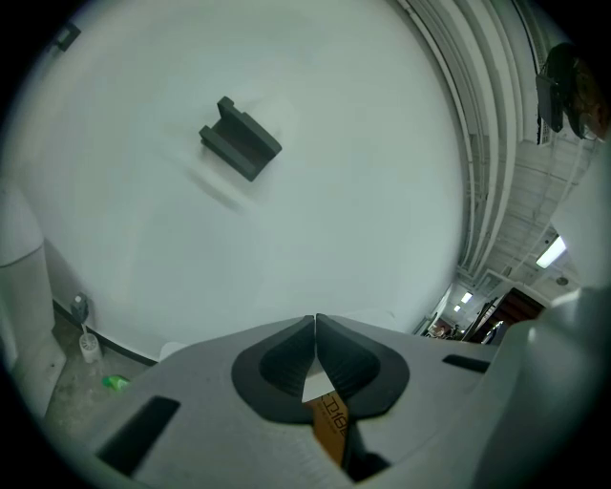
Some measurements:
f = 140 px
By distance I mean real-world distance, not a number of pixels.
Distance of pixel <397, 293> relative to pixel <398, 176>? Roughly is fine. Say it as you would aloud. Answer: Thirty-five inches.
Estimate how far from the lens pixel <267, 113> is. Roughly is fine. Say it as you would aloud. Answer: Eleven inches.
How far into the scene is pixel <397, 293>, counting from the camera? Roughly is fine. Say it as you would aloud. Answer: Forty-one inches.
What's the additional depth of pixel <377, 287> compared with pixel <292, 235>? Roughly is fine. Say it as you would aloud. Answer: Fifteen inches.
